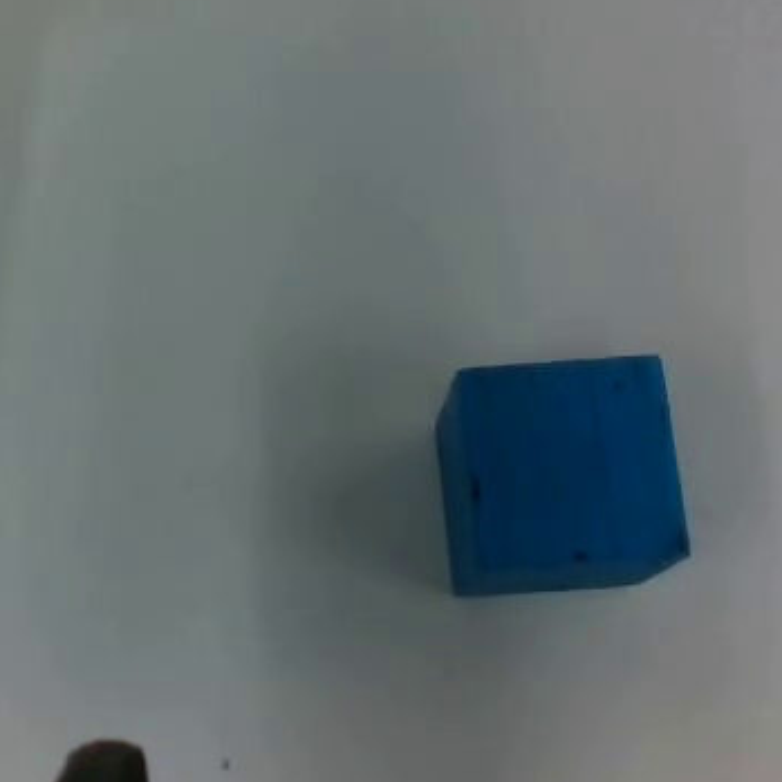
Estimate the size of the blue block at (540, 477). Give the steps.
Actual span ≈ 5.7 cm
Endpoints: (443, 486), (675, 465)
Span in the image = √((675 - 443)² + (486 - 465)²) = 233 px
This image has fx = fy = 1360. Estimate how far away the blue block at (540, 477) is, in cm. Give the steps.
Distance from the camera = focal length · actual span / span in the image = 1360 · 5.7 / 233 = 33.3 cm
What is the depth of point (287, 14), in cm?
40.3
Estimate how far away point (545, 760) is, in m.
0.355
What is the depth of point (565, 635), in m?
0.361
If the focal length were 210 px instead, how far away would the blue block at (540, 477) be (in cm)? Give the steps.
Distance from the camera = focal length · actual span / span in the image = 210 · 5.7 / 233 = 5.1 cm
